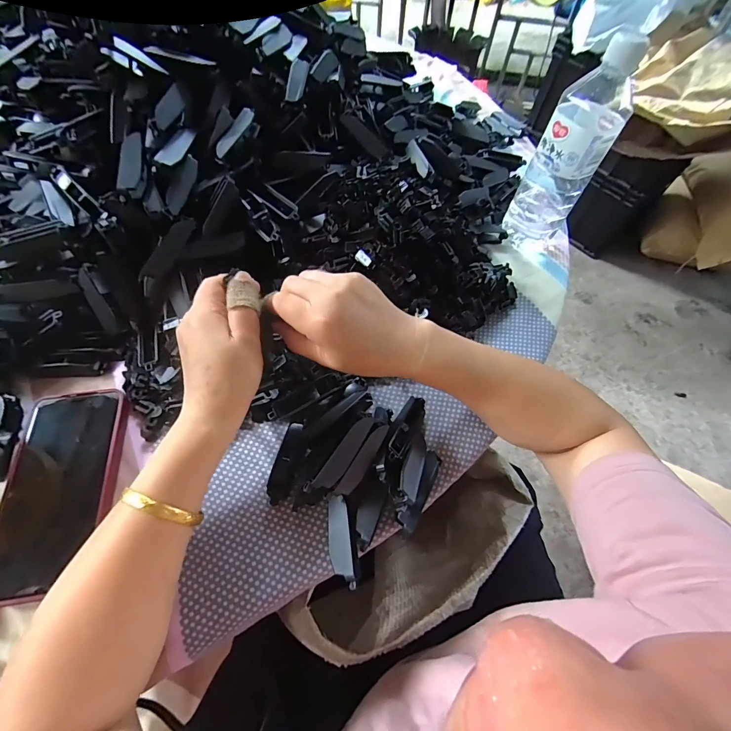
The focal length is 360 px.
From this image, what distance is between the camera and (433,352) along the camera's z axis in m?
0.275

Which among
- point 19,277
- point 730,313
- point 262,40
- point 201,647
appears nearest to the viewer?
point 201,647

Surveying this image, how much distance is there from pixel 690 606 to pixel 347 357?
0.242 m

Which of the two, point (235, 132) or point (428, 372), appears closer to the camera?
point (428, 372)

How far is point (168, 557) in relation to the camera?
24.0 centimetres

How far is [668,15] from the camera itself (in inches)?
48.10

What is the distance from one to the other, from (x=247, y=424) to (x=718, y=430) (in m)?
1.704

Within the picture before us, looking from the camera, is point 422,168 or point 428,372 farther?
point 422,168

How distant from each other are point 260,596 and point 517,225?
50.7cm

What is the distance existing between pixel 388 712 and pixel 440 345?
0.945 ft

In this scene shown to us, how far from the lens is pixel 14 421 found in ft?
1.057

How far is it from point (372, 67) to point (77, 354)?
52.3 cm

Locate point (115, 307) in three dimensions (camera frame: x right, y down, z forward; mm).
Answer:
(-243, -56, 352)

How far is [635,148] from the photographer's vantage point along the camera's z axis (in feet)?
4.073

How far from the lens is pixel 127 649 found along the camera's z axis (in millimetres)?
219

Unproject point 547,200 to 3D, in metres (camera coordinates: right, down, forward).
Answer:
(0.229, -0.207, 0.458)

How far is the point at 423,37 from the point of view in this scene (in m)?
2.094

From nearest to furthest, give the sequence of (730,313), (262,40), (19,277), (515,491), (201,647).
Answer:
(201,647) → (19,277) → (262,40) → (515,491) → (730,313)

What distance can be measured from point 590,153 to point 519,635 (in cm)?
44.7

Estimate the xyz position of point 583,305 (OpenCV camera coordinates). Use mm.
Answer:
(906, -248, 1512)

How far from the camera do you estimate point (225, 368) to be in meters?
0.246

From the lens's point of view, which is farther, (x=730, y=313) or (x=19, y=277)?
(x=730, y=313)

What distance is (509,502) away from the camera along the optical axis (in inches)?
21.59
